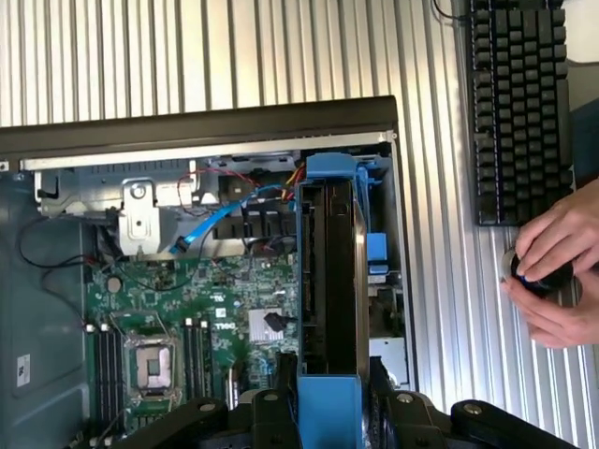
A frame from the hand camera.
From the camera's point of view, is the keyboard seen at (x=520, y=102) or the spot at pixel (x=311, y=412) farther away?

keyboard seen at (x=520, y=102)

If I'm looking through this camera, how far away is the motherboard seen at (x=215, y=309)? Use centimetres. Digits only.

49.6

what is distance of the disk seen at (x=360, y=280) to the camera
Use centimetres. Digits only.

11.9

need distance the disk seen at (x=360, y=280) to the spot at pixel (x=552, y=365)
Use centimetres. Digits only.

52.1

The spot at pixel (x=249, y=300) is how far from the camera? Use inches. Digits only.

19.5

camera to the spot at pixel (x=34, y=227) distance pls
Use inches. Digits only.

16.2

